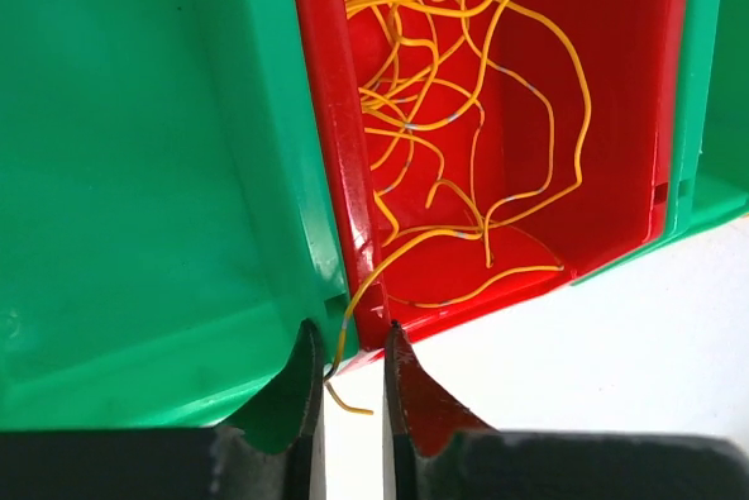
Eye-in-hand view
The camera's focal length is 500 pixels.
[request] gripper too close to the green bin @ (110,158). which way should it move sideways, left or right?
[reply] right
[request] To get to the red bin @ (628,123), must the green bin @ (110,158) move right or left in the picture?
[reply] right
